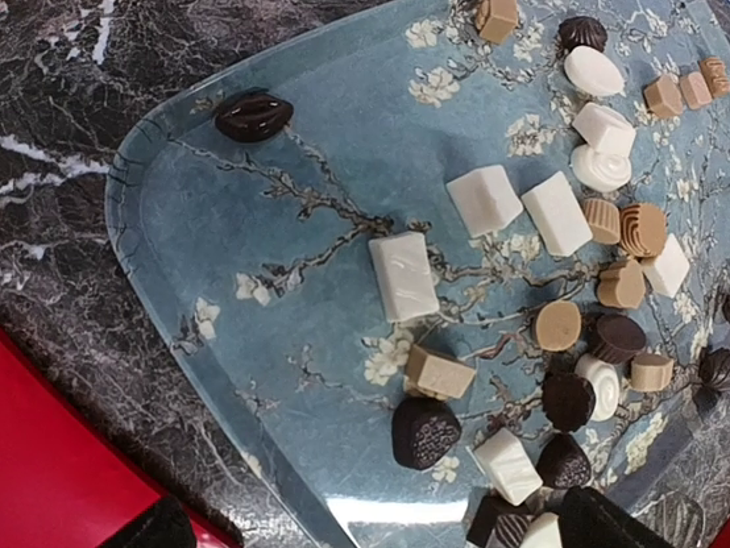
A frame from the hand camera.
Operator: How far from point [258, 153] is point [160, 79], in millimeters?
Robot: 60
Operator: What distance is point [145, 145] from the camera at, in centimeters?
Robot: 16.2
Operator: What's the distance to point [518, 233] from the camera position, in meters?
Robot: 0.208
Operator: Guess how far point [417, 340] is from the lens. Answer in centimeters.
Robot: 19.5
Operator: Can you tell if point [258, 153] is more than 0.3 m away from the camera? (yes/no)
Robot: no
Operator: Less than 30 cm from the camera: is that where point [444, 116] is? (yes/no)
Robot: yes
